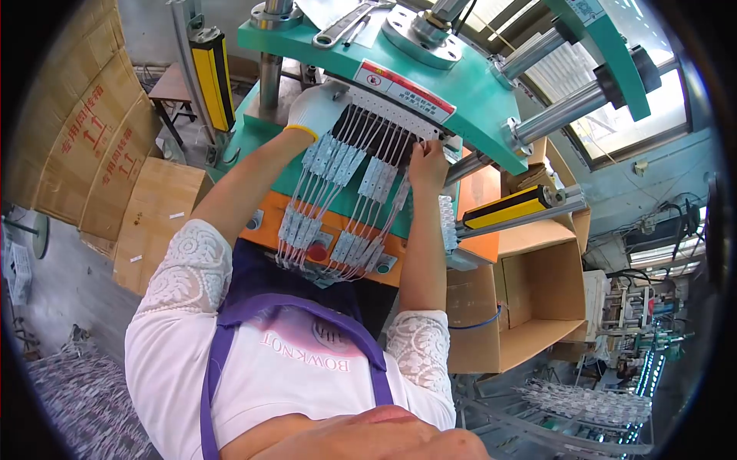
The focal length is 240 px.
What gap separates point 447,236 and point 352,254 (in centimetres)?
20.4

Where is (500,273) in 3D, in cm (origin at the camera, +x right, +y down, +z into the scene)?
(73.7, 21.7, 110.5)

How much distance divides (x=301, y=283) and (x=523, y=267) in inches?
46.45

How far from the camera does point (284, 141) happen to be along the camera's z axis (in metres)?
0.345

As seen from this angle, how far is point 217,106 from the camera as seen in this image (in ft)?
0.840

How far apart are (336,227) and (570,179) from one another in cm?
149.4

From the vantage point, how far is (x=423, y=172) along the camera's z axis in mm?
417

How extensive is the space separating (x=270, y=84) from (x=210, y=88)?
0.152 meters

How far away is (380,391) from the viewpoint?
0.734 feet

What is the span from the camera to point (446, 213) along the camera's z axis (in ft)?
1.574

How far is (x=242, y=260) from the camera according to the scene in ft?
1.772

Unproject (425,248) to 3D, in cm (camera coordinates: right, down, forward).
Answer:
(10.9, 2.7, 40.5)

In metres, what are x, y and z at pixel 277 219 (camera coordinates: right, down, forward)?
(-0.172, -0.026, 0.452)

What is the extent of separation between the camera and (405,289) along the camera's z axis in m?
0.416

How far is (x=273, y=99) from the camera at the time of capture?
38.6 centimetres

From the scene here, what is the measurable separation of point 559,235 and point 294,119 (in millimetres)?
1122

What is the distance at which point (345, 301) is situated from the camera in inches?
23.20

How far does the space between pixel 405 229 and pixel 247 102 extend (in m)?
0.463
